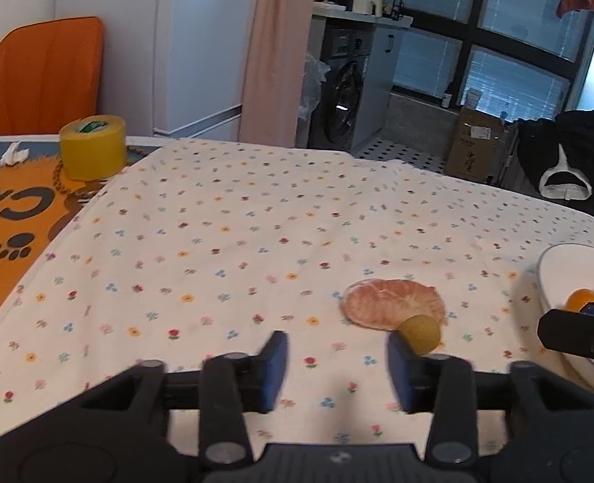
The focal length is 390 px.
What's the front-to-back distance from the white plate @ (557, 259) to the surface at (367, 39), relative to the camera? 149.5 cm
What's the front-to-back distance from the surface at (386, 288) to the surface at (442, 242), relative to the camera? 8.9 cm
What's the front-to-back distance from the small yellow-green fruit @ (421, 333) to the yellow tape roll @ (93, 148), relative to the camera? 13.5 cm
What's the front-to-back distance from the surface at (59, 430) to the surface at (376, 153), relative to the camera? 243.8 cm
Less than 96 cm from the camera: is that where the surface at (476, 100) is? (yes/no) no
Depth reading at the surface at (64, 129)? 36.5 cm
